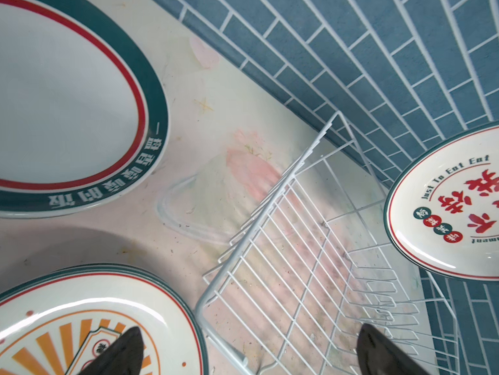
### Looking at this image, is the top plate at pixel [476, 199] placed to the right or the left of the green-rimmed plate at pixel [35, 334]?
right

### In the image, to move the top plate at pixel [476, 199] to the green-rimmed plate at pixel [35, 334], is the direction down or up?
down

### Is the green-rimmed plate at pixel [35, 334] supposed to come closer to the camera or go farther from the camera to get to the top plate at pixel [476, 199]?
farther

